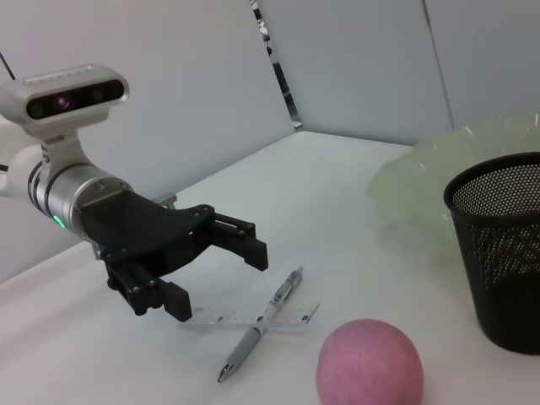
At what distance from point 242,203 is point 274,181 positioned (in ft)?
0.218

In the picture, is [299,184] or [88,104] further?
[299,184]

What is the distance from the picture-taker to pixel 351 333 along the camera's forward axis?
306mm

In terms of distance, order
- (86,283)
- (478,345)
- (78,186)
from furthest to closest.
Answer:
(86,283)
(78,186)
(478,345)

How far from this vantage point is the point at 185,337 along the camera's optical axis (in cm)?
47.9

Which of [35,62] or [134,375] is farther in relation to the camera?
[35,62]

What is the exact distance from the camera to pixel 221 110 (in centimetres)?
91.7

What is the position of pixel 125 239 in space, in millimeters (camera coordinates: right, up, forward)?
(-105, -25, 359)

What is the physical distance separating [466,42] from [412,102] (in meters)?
0.136

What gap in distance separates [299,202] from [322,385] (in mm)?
385

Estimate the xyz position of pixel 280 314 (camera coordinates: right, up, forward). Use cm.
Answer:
(0.5, -9.8, 45.5)

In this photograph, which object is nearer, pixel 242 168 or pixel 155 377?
pixel 155 377

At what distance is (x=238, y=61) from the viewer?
0.909 meters

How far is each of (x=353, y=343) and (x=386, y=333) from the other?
0.80 inches

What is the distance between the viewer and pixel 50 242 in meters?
0.833

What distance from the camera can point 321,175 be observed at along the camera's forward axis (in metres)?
0.727

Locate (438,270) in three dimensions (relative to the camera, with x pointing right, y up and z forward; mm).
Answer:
(138, -56, 435)

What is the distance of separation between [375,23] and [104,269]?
1.589ft

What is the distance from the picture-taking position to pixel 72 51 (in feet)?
2.602

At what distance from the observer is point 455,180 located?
34.1cm

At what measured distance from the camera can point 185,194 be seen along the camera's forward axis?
0.872m

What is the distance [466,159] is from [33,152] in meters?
0.422

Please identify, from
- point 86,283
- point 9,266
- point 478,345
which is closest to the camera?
point 478,345
